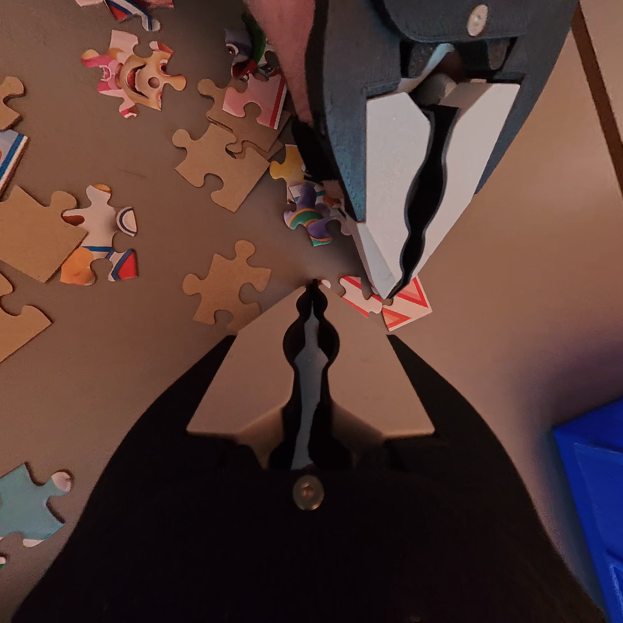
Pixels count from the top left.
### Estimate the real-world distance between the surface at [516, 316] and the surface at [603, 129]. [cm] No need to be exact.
19 centimeters

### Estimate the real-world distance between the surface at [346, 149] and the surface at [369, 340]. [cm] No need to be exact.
7 centimeters

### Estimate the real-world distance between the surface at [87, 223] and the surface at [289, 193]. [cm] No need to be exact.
11 centimeters

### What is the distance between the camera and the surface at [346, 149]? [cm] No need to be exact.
9 centimeters

